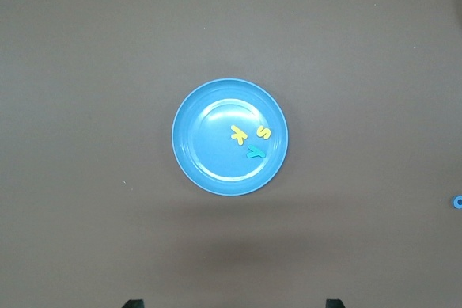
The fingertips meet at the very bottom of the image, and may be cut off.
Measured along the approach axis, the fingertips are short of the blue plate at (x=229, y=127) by 0.383m.
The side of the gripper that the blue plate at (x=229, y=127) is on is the left.
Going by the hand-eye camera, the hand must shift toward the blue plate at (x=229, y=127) up.
